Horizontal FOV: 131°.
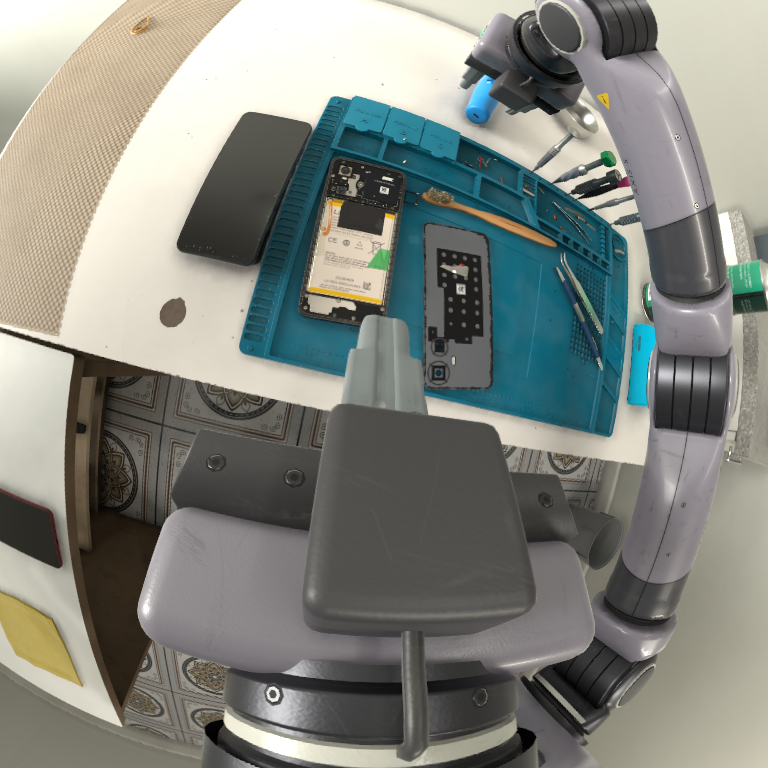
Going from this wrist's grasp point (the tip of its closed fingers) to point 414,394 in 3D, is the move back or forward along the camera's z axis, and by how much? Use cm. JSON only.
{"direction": "back", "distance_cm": 4.7}

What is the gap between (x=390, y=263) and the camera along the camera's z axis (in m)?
0.282

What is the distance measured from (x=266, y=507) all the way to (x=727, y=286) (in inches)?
11.94

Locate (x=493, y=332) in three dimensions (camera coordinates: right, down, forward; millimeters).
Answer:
(109, -51, 319)

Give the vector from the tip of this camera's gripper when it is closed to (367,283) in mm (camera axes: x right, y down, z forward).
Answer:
(-13, -66, 121)

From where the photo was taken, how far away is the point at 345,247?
0.272 metres

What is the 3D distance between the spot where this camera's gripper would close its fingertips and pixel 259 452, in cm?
9.8

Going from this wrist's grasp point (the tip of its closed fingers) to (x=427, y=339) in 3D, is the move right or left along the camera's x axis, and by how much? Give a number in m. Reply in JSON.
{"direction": "right", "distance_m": 0.041}

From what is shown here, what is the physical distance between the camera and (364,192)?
274 millimetres

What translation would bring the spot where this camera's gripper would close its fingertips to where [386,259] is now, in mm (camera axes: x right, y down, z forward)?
(4, -90, 124)

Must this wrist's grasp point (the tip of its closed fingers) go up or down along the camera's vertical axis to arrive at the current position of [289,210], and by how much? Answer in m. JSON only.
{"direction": "up", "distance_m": 0.135}

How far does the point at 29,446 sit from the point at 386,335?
38.8 cm

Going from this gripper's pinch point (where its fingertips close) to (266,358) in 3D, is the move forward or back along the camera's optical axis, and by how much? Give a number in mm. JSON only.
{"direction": "forward", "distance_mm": 106}

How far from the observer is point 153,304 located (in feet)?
0.783

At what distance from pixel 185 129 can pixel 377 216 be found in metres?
0.234

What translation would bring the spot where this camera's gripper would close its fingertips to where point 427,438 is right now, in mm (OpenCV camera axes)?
(9, 29, -103)

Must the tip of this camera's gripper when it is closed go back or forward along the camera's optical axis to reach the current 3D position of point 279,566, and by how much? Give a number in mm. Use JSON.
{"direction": "back", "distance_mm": 106}

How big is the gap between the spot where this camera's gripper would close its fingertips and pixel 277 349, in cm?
14.1

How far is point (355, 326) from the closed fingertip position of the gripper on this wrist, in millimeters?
132

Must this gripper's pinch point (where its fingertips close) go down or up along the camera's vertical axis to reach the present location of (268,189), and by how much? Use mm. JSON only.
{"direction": "up", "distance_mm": 149}
